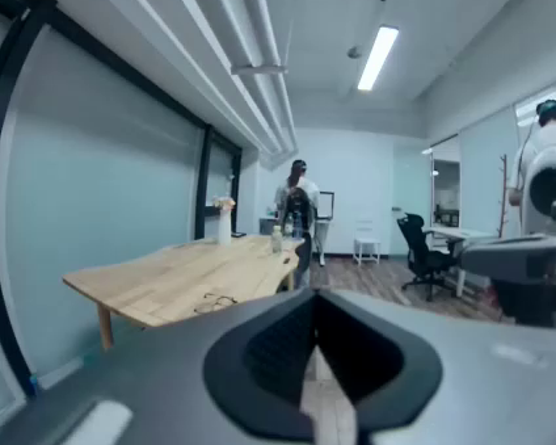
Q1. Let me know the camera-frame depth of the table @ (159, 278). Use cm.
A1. That's 73.2 cm.

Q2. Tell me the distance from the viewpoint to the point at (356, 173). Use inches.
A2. 140.0 in or so.

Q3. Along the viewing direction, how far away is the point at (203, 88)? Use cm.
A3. It's 127.1 cm away.

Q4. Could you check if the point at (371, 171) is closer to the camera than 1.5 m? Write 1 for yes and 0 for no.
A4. 0

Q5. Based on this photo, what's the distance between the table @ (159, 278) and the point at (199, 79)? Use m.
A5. Close to 1.328 m.

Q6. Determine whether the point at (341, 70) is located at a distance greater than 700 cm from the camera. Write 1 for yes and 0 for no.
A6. 0

